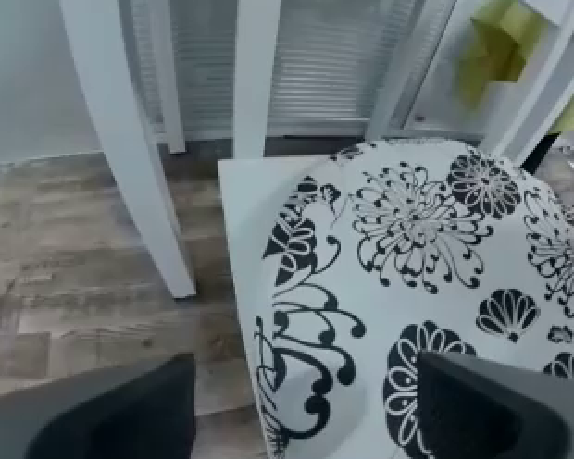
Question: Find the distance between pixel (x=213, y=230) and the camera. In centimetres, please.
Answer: 73.8 cm.

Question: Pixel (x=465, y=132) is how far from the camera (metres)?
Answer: 1.253 m.

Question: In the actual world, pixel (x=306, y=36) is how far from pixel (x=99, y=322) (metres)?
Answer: 0.963 m.

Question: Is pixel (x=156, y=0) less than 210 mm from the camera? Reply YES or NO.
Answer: NO.

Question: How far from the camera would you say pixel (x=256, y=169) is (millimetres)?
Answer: 238 mm.

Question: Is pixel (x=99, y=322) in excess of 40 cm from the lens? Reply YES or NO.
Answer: YES.

